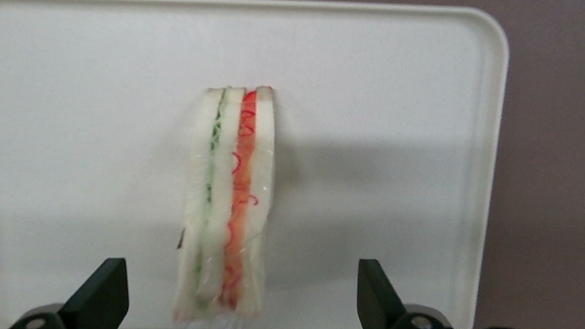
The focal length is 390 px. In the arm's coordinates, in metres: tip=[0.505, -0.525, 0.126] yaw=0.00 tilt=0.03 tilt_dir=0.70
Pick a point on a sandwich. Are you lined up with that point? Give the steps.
Sandwich: pixel (230, 206)
Where the gripper would land: (249, 225)
Offset right in the picture ≈ -0.011 m
Offset up in the picture ≈ 0.009 m
Picture right, in the arm's axes = (cos(yaw), sin(yaw)) = (cos(0.00), sin(0.00)) = (1.000, 0.000)
Picture up, in the arm's axes = (-sin(yaw), cos(yaw)) = (0.000, 1.000)
Move = offset right * picture right + offset up * picture up = -0.011 * (1.000, 0.000) + 0.009 * (0.000, 1.000) = (-0.011, 0.009) m
Target = tip + move = (0.505, -0.525) + (-0.011, 0.009) = (0.494, -0.516) m
Distance to move = sqrt((-0.011)^2 + 0.009^2) = 0.014 m
Lined up (within 0.02 m)? 0.014 < 0.02, so yes
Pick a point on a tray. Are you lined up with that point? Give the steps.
Tray: pixel (71, 144)
Where the gripper would land: (249, 225)
Offset right in the picture ≈ -0.128 m
Offset up in the picture ≈ 0.033 m
Picture right, in the arm's axes = (cos(yaw), sin(yaw)) = (cos(0.00), sin(0.00)) = (1.000, 0.000)
Picture up, in the arm's axes = (-sin(yaw), cos(yaw)) = (0.000, 1.000)
Move = offset right * picture right + offset up * picture up = -0.128 * (1.000, 0.000) + 0.033 * (0.000, 1.000) = (-0.128, 0.033) m
Target = tip + move = (0.505, -0.525) + (-0.128, 0.033) = (0.377, -0.492) m
Distance to move = sqrt((-0.128)^2 + 0.033^2) = 0.132 m
Lined up (within 0.02 m)? 0.132 >= 0.02, so no
